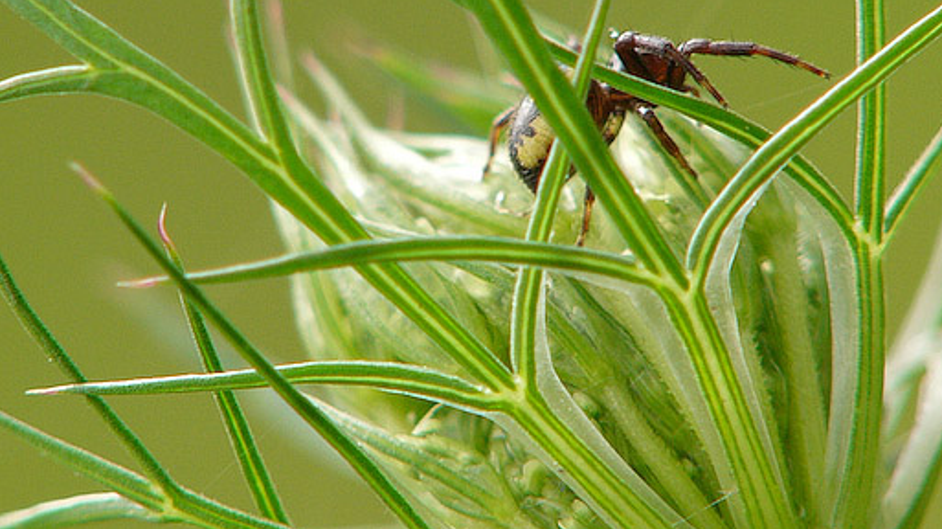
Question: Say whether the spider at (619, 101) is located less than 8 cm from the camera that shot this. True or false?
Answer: True.

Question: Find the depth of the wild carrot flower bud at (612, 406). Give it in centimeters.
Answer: Approximately 5.0 cm.

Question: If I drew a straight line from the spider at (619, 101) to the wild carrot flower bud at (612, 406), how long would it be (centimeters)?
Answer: Approximately 1.5 cm.

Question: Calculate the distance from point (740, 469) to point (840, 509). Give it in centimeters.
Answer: Approximately 0.4 cm.

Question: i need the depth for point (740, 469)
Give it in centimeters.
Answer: Approximately 4.9 cm.

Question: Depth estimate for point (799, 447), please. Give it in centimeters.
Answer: Approximately 5.1 cm.

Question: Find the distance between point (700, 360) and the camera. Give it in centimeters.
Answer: Approximately 4.8 cm.

